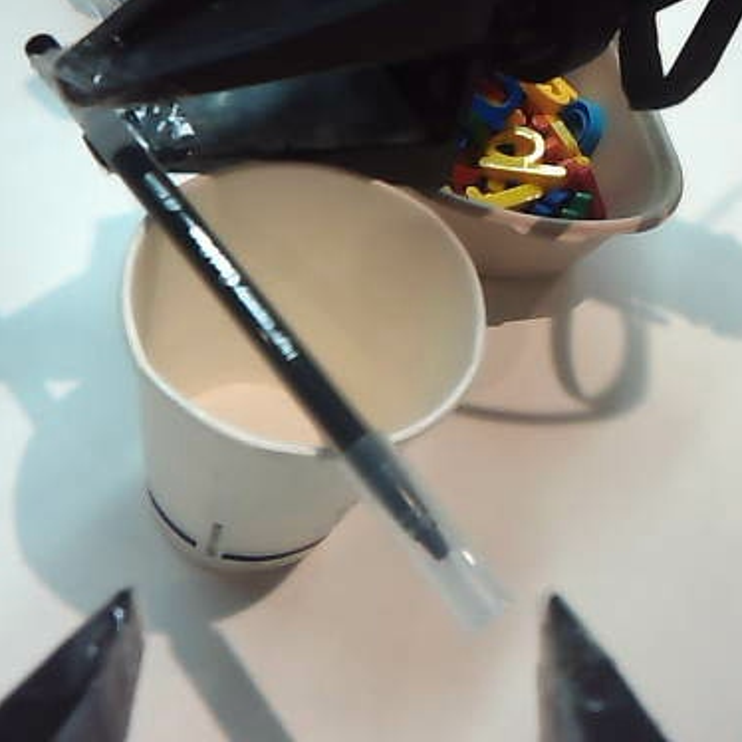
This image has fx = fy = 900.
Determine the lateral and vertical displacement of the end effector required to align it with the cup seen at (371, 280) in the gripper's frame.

It's 0.2 inches left and 1.2 inches down.

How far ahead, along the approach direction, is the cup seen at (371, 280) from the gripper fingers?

4.9 inches in the pointing direction.

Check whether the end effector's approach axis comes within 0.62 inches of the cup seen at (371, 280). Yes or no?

No

